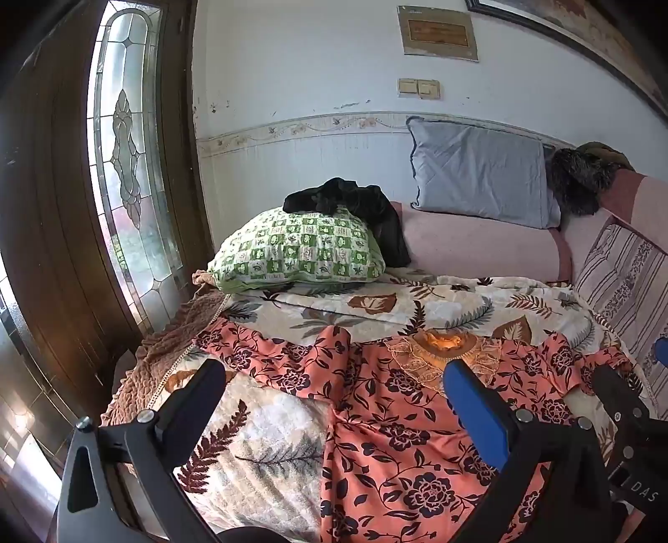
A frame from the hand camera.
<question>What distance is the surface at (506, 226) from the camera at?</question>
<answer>About 0.770 meters</answer>
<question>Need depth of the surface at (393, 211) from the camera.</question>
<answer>About 0.832 meters</answer>
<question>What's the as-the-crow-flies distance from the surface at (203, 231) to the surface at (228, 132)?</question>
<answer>About 0.528 meters</answer>
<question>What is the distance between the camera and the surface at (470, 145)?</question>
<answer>About 0.746 meters</answer>
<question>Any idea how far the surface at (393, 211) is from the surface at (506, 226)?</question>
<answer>About 0.441 meters</answer>
